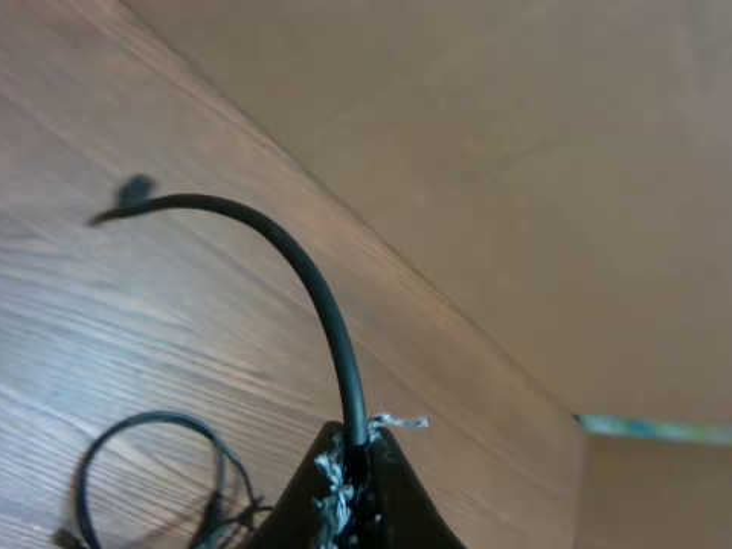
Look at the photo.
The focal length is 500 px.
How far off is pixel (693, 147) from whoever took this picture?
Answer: About 448 mm from the camera.
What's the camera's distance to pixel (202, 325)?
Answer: The camera is 520 mm from pixel (202, 325).
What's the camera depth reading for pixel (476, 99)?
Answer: Around 482 mm.
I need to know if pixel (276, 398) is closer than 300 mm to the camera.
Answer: no
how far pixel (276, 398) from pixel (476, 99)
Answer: Straight line: 386 mm.
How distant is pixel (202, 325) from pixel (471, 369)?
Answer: The distance is about 474 mm.
